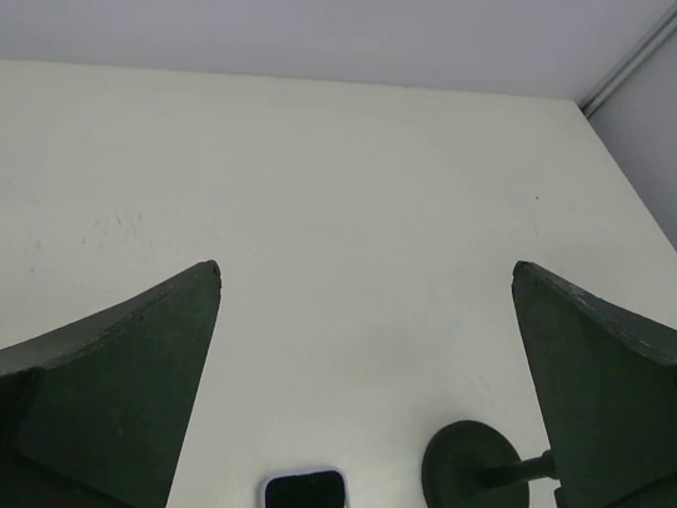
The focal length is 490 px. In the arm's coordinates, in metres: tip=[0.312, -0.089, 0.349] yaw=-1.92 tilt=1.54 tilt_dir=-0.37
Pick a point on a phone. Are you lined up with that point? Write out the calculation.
Phone: pixel (313, 488)
Going straight down, the gripper lands at: (213, 469)
Error right in the image ~ 0.084 m
Error up in the image ~ -0.011 m
Image right, in the arm's axes = (cos(yaw), sin(yaw)) = (cos(-1.92), sin(-1.92)) = (-0.342, -0.940)
Image up, in the arm's axes = (-sin(yaw), cos(yaw)) = (0.940, -0.342)
Move = error right * image right + error up * image up = 0.084 * (-0.342, -0.940) + (-0.011) * (0.940, -0.342) = (-0.039, -0.075) m
Goal = tip + move = (0.312, -0.089) + (-0.039, -0.075) = (0.273, -0.164) m
Distance to move = sqrt((-0.039)**2 + (-0.075)**2) = 0.085 m
Lined up (within 0.02 m)? 0.085 >= 0.02, so no
